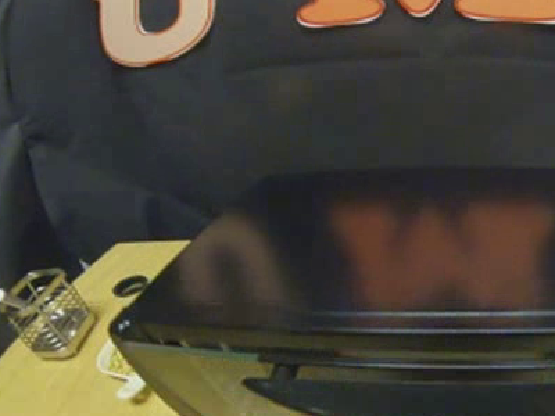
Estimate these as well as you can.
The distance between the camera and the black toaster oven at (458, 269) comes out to 19.9 centimetres.
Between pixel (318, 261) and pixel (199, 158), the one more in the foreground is pixel (318, 261).
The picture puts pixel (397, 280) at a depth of 20.0 centimetres.
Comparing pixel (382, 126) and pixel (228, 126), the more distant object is pixel (228, 126).
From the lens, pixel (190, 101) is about 69.7 centimetres away.
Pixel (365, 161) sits 63.8 centimetres from the camera.
